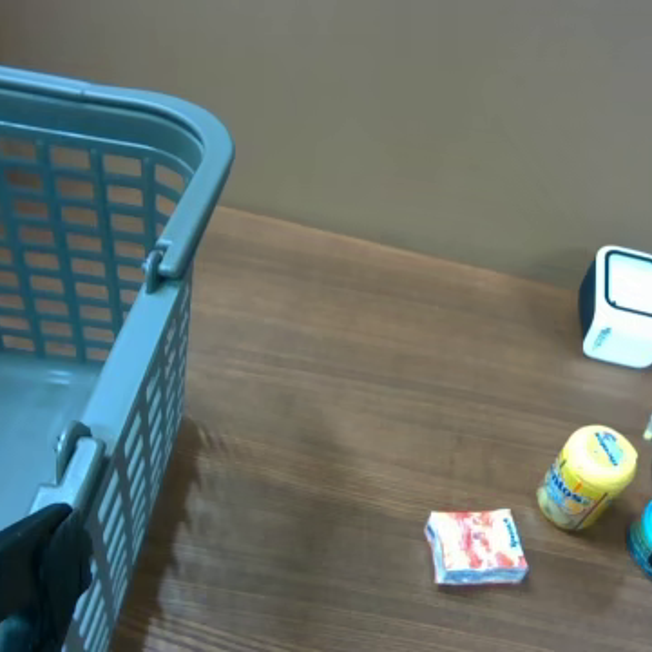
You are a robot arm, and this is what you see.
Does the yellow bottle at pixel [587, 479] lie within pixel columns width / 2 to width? yes
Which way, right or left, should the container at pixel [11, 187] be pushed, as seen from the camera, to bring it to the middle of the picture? right
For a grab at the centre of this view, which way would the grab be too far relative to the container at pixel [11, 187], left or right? right
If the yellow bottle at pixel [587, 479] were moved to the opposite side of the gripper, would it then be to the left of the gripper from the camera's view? yes
